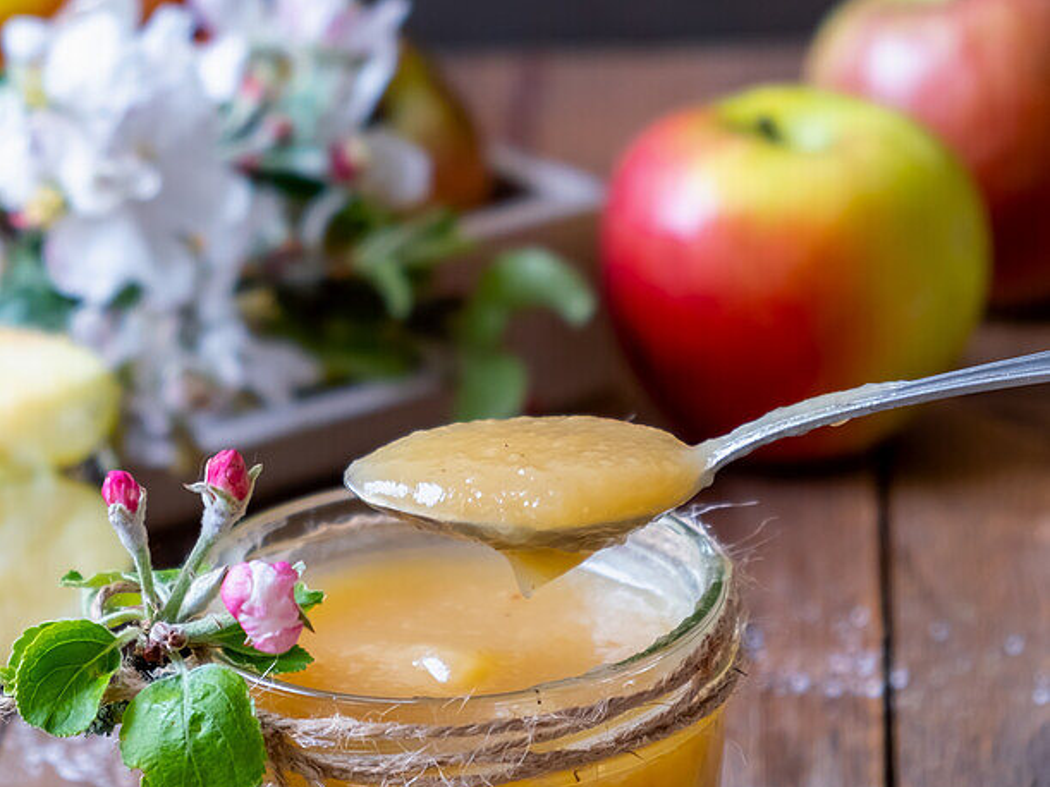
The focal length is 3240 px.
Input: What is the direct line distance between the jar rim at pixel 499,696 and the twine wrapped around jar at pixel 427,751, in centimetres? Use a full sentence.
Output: Taking depth into account, the jar rim at pixel 499,696 and the twine wrapped around jar at pixel 427,751 are 1.3 centimetres apart.
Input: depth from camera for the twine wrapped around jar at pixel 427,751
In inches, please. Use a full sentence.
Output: The twine wrapped around jar at pixel 427,751 sits 17.8 inches from the camera.
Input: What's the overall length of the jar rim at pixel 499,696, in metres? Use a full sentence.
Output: In the real world, the longest dimension of the jar rim at pixel 499,696 is about 0.075 metres.
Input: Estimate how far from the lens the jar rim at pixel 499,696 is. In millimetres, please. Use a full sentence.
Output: The jar rim at pixel 499,696 sits 454 millimetres from the camera.
